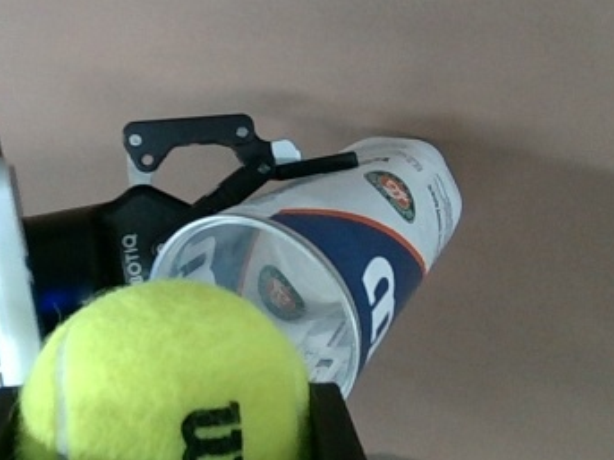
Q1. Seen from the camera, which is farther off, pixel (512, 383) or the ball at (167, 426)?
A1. pixel (512, 383)

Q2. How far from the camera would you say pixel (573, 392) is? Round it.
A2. 42 cm

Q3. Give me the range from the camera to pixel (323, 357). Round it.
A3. 25 cm

